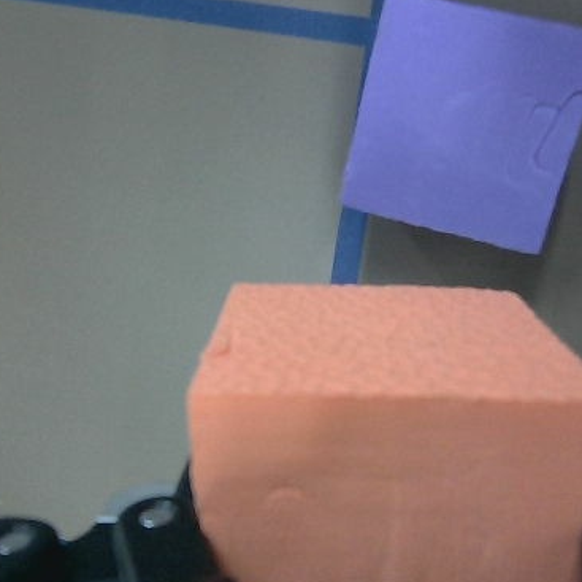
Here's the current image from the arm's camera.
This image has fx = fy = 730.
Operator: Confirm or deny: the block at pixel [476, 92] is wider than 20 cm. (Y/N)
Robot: N
